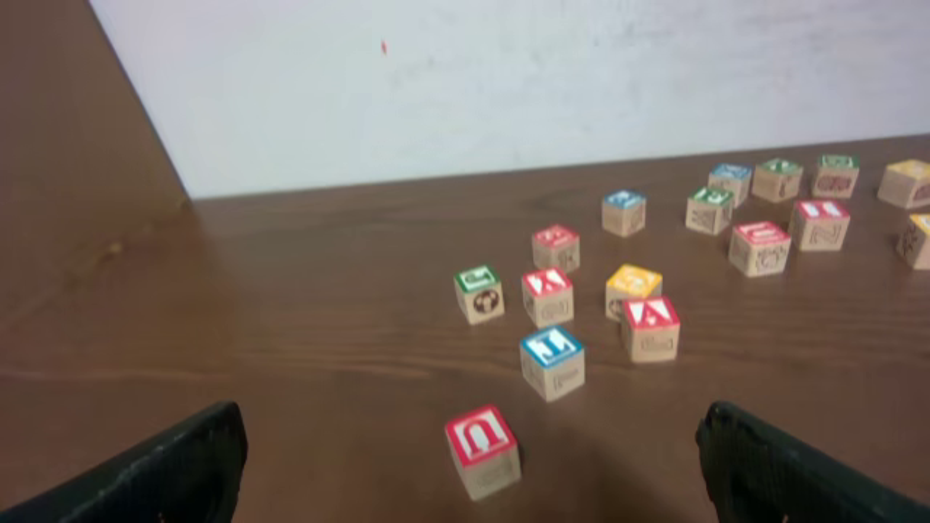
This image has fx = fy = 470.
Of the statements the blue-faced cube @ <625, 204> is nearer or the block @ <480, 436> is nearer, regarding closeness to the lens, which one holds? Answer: the block is nearer
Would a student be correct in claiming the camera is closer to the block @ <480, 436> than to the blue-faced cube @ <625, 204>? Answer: yes
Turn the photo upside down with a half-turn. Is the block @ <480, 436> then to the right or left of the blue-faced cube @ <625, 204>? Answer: right
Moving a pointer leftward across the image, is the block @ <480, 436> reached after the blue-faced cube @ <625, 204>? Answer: yes
